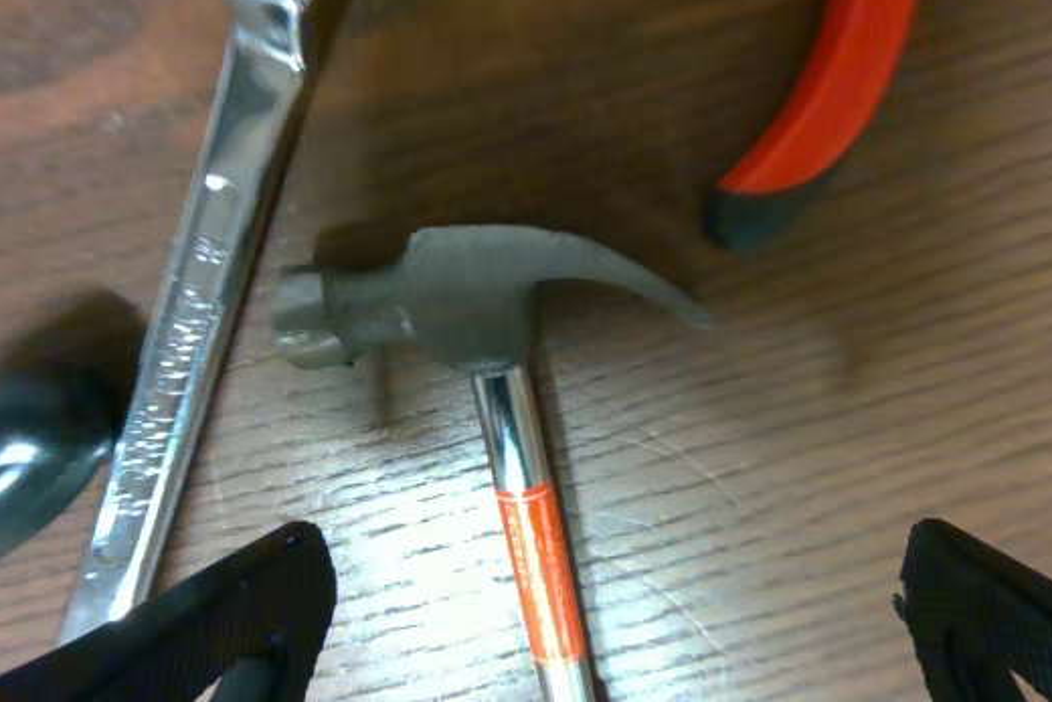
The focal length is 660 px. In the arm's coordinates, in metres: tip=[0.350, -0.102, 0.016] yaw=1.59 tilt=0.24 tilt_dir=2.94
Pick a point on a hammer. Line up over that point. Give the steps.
Hammer: at (446, 300)
Spot straight below the gripper: (597, 492)
Error right in the picture ≈ -0.024 m
Error up in the picture ≈ 0.037 m
Picture right, in the arm's axes = (cos(yaw), sin(yaw)) = (cos(1.59), sin(1.59)) = (-0.019, 1.000)
Picture up, in the arm's axes = (-sin(yaw), cos(yaw)) = (-1.000, -0.019)
Move = error right * picture right + error up * picture up = -0.024 * (-0.019, 1.000) + 0.037 * (-1.000, -0.019) = (-0.037, -0.025) m
New position = tip + move = (0.350, -0.102) + (-0.037, -0.025) = (0.313, -0.127) m
Distance to move = sqrt((-0.037)^2 + (-0.025)^2) = 0.045 m
Lined up before the move (within 0.02 m)? 0.045 >= 0.02, so no
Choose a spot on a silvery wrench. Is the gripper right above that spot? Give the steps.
Silvery wrench: at (272, 65)
Spot straight below the gripper: (597, 492)
Error right in the picture ≈ -0.051 m
Error up in the picture ≈ 0.073 m
Picture right, in the arm's axes = (cos(yaw), sin(yaw)) = (cos(1.59), sin(1.59)) = (-0.019, 1.000)
Picture up, in the arm's axes = (-sin(yaw), cos(yaw)) = (-1.000, -0.019)
Move = error right * picture right + error up * picture up = -0.051 * (-0.019, 1.000) + 0.073 * (-1.000, -0.019) = (-0.072, -0.052) m
New position = tip + move = (0.350, -0.102) + (-0.072, -0.052) = (0.278, -0.154) m
Distance to move = sqrt((-0.072)^2 + (-0.052)^2) = 0.089 m
Lined up (within 0.02 m)? 0.089 >= 0.02, so no
